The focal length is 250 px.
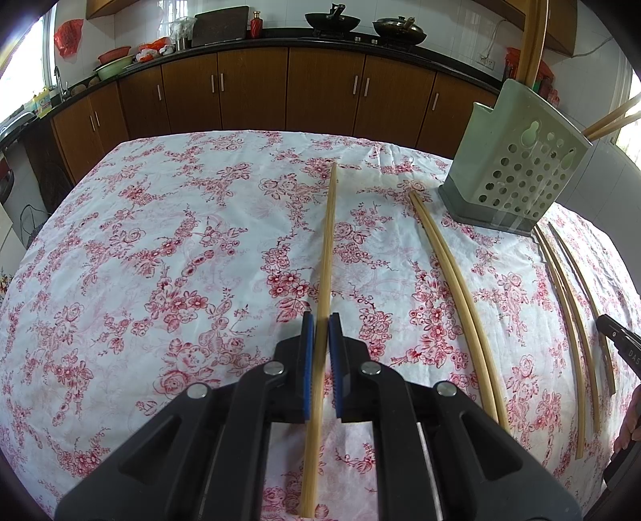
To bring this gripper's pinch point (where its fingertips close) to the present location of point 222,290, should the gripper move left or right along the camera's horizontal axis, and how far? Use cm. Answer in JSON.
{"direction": "left", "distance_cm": 5.6}

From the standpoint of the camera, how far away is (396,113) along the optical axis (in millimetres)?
1097

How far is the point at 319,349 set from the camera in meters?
0.114

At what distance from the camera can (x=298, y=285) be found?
14.4 cm

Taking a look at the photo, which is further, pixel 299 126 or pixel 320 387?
pixel 299 126

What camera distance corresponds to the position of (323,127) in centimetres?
120.2

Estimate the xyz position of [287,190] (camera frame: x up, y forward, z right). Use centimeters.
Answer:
(6.0, 20.1, -2.7)

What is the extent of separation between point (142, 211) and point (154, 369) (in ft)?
0.469

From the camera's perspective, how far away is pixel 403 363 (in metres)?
0.119

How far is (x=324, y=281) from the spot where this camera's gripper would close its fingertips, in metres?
0.027

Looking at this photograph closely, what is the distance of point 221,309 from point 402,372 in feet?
0.343

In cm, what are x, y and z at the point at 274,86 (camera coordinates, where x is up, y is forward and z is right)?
(89.9, 101.6, -23.0)

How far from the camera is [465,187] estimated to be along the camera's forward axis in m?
0.186

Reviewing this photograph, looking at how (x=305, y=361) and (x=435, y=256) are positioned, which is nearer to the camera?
(x=305, y=361)

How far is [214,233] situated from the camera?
0.537 feet

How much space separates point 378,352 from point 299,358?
5.9 cm

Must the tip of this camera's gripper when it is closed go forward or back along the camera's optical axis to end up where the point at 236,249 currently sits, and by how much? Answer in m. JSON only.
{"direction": "forward", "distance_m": 0.026}

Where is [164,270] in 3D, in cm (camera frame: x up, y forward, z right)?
(-0.6, 14.0, -10.2)

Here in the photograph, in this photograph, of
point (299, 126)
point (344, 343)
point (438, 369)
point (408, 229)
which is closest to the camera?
point (344, 343)

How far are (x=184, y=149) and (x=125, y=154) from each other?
11.1 centimetres

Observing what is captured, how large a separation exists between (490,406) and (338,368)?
0.103 meters

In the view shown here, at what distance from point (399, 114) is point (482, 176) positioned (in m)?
1.217

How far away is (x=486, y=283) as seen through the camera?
0.159 meters

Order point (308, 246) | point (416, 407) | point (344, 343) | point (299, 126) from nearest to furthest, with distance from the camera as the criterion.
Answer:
point (416, 407) < point (344, 343) < point (308, 246) < point (299, 126)

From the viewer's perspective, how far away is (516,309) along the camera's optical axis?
5.71 inches

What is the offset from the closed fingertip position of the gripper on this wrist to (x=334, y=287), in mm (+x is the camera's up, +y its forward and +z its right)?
(19, 16, 9)

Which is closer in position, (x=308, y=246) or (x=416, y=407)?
(x=416, y=407)
